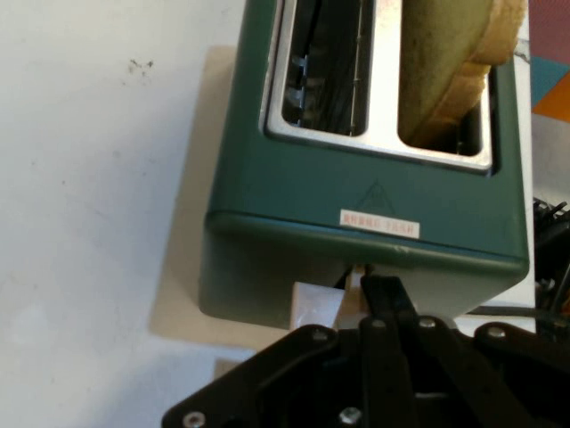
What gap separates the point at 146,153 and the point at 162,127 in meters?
0.02

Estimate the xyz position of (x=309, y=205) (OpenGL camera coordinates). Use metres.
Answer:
(0.009, 0.003, -0.199)

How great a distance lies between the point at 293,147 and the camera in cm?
20.7

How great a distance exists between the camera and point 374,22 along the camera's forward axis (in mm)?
238

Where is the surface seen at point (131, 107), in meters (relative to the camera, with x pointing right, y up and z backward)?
(-0.110, 0.075, -0.386)

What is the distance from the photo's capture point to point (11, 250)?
33.4 centimetres

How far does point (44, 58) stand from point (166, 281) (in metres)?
0.19

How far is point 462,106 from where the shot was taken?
228 mm

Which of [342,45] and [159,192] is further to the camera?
[159,192]

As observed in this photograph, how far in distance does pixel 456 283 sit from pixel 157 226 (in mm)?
206

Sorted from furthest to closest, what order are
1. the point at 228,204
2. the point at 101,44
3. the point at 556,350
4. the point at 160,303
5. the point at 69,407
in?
the point at 101,44
the point at 160,303
the point at 69,407
the point at 228,204
the point at 556,350

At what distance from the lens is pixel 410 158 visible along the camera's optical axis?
212 millimetres

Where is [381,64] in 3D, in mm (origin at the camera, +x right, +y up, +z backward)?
(41, 63, -229)

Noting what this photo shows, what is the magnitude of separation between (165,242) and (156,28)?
176 millimetres

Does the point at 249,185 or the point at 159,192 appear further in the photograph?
the point at 159,192

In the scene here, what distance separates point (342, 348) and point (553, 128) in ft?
3.76

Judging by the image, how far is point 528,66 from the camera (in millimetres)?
454

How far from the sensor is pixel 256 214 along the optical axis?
19.6 centimetres

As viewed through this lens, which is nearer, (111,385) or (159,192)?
(111,385)

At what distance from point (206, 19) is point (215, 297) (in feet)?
0.81

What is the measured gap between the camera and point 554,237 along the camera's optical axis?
0.71 metres

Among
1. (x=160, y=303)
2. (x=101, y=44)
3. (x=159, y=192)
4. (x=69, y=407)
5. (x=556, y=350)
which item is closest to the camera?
(x=556, y=350)

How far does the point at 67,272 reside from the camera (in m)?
0.33
